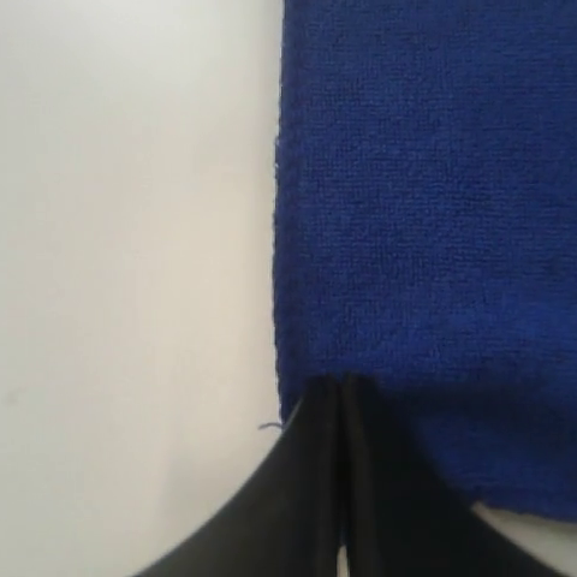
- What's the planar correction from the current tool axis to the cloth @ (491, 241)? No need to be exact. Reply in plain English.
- Move the gripper 3 centimetres to the right and 3 centimetres up.
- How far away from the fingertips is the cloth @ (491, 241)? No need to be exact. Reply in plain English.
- roughly 5 centimetres
